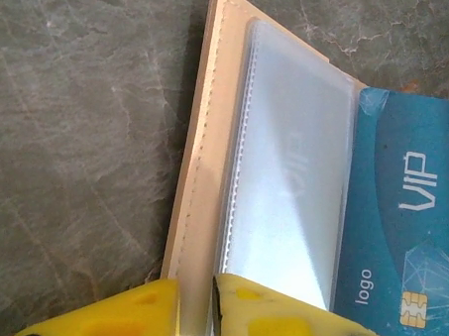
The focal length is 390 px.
how far ahead along the gripper direction is the tan cover located at (196, 161)
Give it in mm. No need to be exact. Leave out the unit.
=> 18
In this image, how far are the gripper's fingertips from the blue credit card located at (419, 210) in mm? No need to be exact. Leave out the unit.
=> 88
